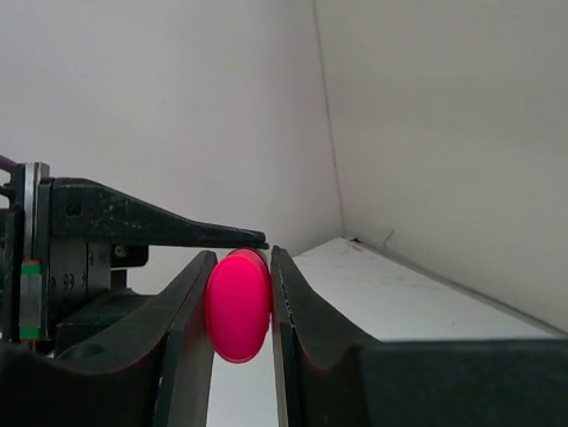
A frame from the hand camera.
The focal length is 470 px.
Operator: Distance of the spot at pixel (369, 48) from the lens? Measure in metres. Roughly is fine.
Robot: 0.70 metres.
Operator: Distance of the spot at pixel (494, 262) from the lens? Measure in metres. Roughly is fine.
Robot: 0.64 metres.
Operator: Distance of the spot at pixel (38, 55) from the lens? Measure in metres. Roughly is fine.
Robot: 0.56 metres.
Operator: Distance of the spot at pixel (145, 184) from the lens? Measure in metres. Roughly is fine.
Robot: 0.68 metres.
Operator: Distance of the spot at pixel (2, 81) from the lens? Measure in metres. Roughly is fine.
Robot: 0.55 metres.
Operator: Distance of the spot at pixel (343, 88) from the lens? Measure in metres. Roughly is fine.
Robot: 0.78 metres.
